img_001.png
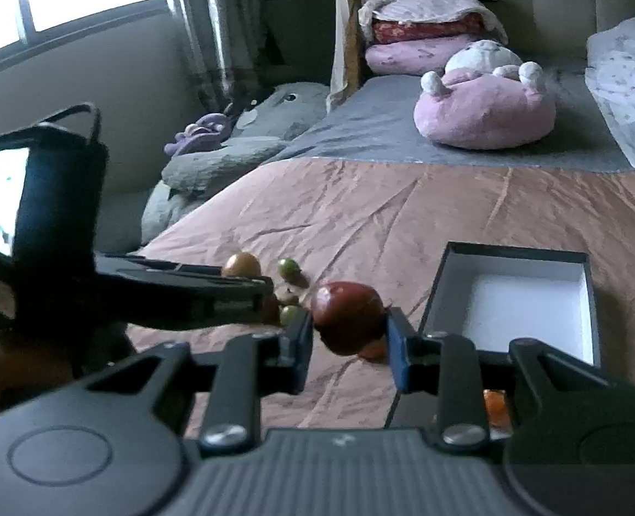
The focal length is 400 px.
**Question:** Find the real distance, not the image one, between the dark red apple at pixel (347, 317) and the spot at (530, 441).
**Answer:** 86 millimetres

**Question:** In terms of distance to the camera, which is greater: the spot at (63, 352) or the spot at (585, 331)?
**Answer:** the spot at (585, 331)

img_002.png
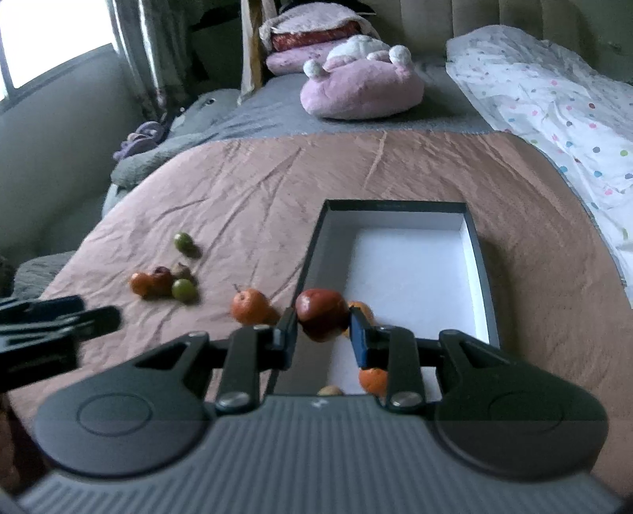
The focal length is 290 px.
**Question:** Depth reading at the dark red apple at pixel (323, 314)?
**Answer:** 133 millimetres

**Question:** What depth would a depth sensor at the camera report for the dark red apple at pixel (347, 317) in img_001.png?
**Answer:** 135 millimetres

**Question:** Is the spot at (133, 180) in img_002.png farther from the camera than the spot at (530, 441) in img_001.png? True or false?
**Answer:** true

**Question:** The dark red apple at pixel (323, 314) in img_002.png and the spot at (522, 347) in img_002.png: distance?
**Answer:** 225 millimetres

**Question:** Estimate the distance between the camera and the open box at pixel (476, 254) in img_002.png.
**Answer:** 279 millimetres

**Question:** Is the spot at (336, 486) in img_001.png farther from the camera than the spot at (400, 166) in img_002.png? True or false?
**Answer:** false

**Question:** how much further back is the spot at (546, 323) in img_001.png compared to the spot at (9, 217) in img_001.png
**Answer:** 271 millimetres

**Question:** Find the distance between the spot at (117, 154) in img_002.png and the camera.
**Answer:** 952 millimetres

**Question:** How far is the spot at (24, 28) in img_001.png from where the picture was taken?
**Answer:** 991 millimetres

